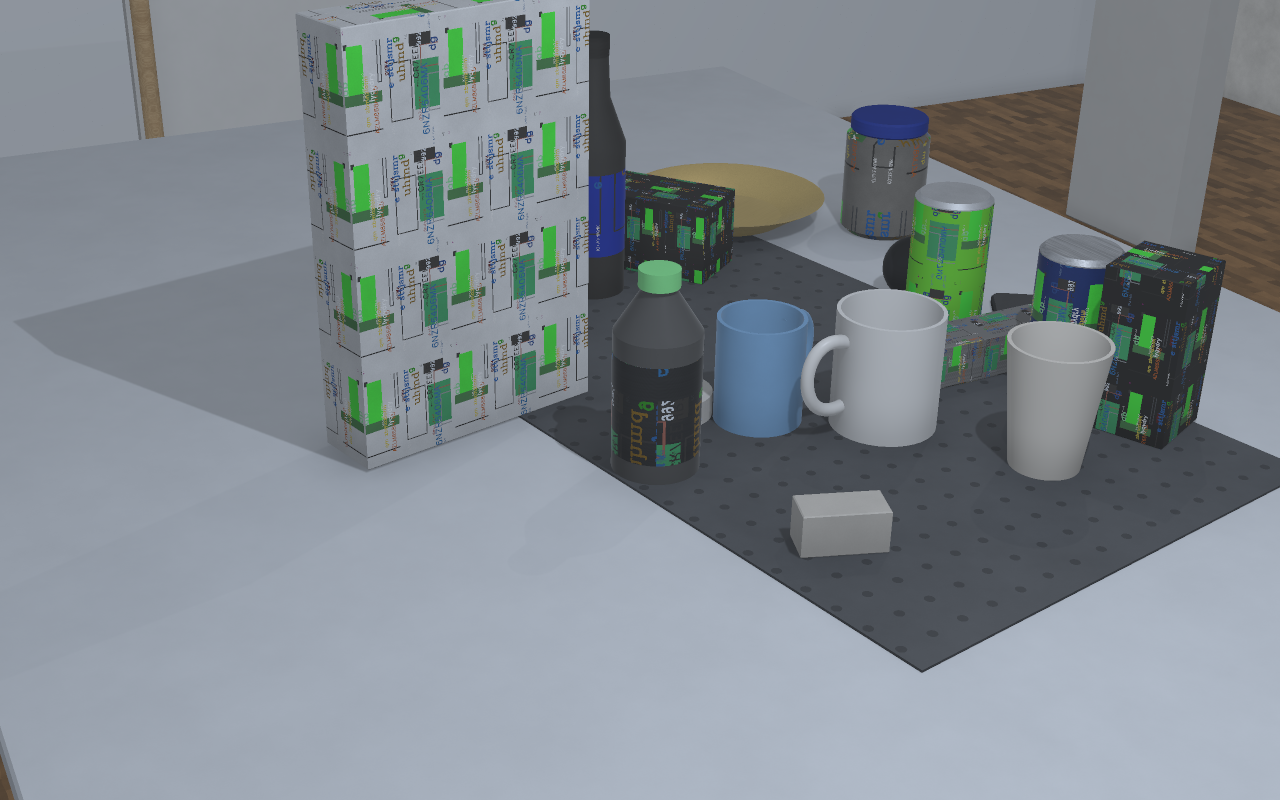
If I'm looking through this camera, how far away is the bottle seen at (x=657, y=381)?

111 centimeters.

What's the depth of the spot at (x=8, y=386) in this frame?

128 centimeters.

How far does the camera sit from the cup seen at (x=1053, y=395)?

113 centimeters.

Which one is farther, camera-wise: the spot at (x=831, y=119) or the box seen at (x=446, y=214)?

The spot at (x=831, y=119).

For the spot at (x=419, y=405) and the spot at (x=181, y=345), whose distance to the camera is larger?

The spot at (x=181, y=345).

How far into the scene is the spot at (x=970, y=422), counting from the camera?

125 centimeters.

From the camera, how far is the spot at (x=558, y=285)?

122 centimeters.

